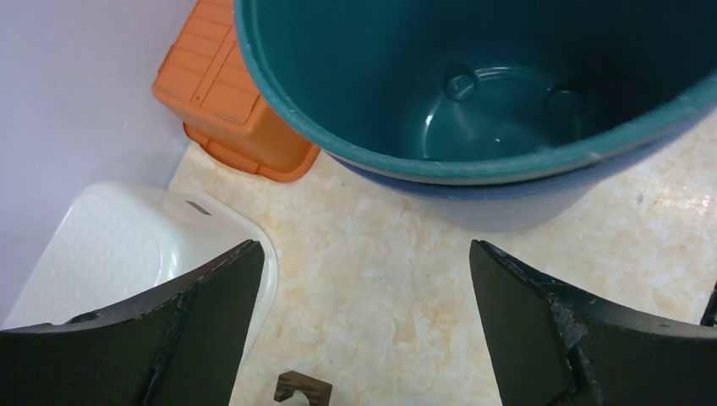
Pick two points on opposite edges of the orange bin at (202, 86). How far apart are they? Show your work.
Real size: about 25.0 cm
Opposite edges: (182, 29), (268, 177)
Size in pixels = sqrt((268 - 182)^2 + (177 - 29)^2) = 171 px
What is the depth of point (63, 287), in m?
0.43
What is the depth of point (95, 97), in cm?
50.2
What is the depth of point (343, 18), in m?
0.28
